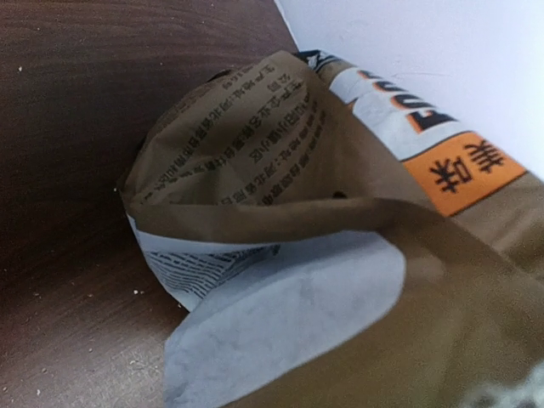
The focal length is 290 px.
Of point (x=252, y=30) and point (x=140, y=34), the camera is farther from point (x=252, y=30).
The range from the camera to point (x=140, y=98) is 25.6 centimeters.
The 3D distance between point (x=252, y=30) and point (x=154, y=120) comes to 29.6 centimeters.
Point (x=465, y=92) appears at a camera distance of 43.9 centimeters.
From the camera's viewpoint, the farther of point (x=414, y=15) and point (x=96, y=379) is point (x=414, y=15).
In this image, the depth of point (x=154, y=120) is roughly 26.4 centimeters.
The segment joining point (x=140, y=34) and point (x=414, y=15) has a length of 50.4 centimeters.
